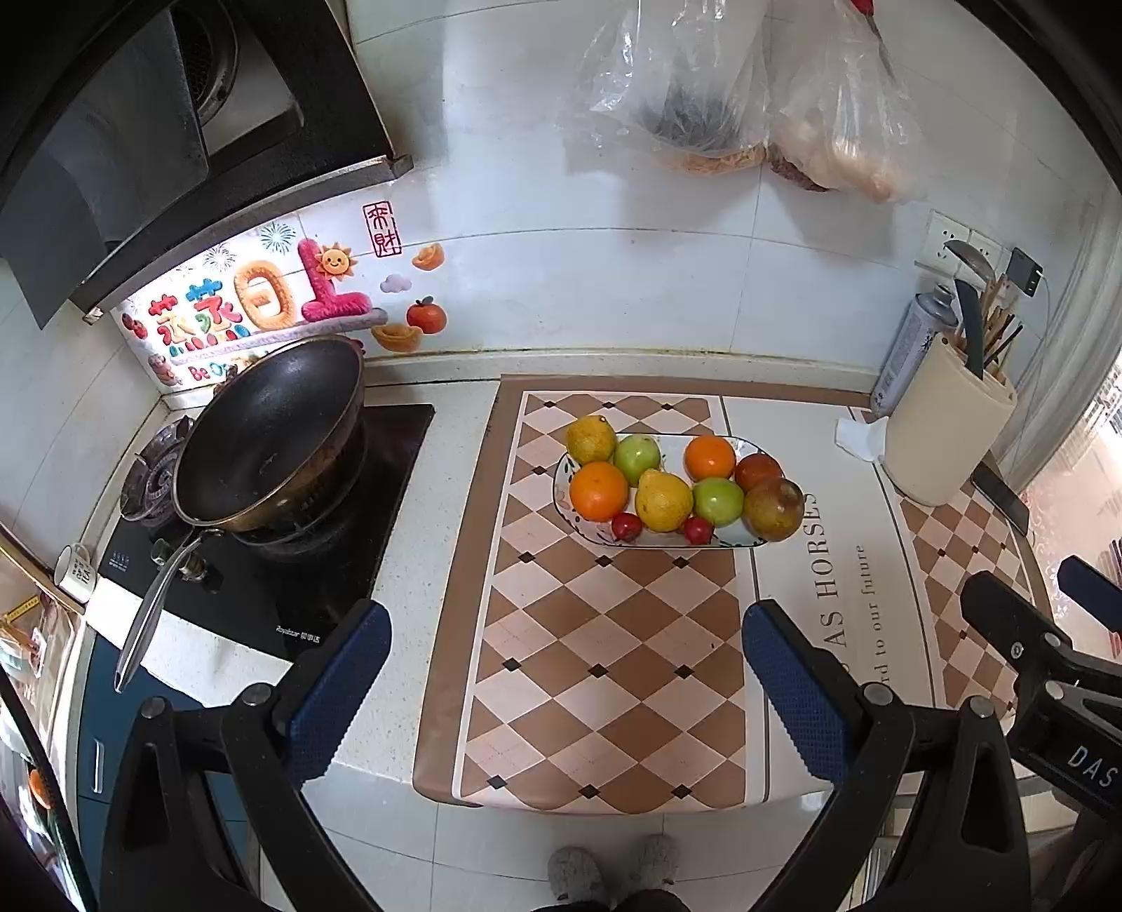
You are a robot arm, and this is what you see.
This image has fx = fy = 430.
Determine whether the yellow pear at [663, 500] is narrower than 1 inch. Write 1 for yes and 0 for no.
0
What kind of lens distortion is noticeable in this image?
Wide-angle, fisheye-like curvature.
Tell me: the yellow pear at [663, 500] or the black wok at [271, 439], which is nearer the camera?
the yellow pear
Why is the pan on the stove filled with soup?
It is not; the pan is empty.
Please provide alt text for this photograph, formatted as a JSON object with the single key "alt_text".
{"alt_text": "A kitchen counter seen between gripper fingers, with a plate of assorted fruit on a patterned mat and a pan on a stove."}
